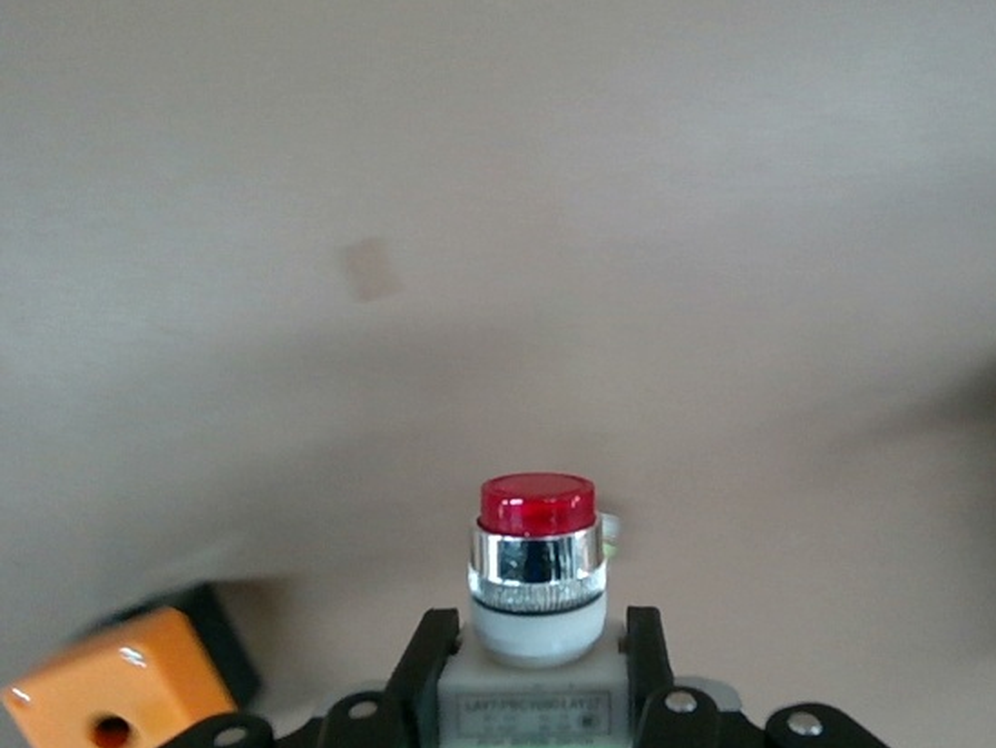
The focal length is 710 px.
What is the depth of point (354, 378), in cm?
36.8
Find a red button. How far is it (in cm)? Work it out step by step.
Position in the image: (521, 505)
Opposite edges: (481, 504), (594, 504)
Size in the image = 594 - 481 = 113 px
Real size ~ 2.3 cm
Distance from the camera = focal length * real size / size in the image = 710 * 2.3 / 113 = 14.5 cm
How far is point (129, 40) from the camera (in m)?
0.332
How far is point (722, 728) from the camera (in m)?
0.116
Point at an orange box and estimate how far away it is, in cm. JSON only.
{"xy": [111, 699], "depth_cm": 33.0}
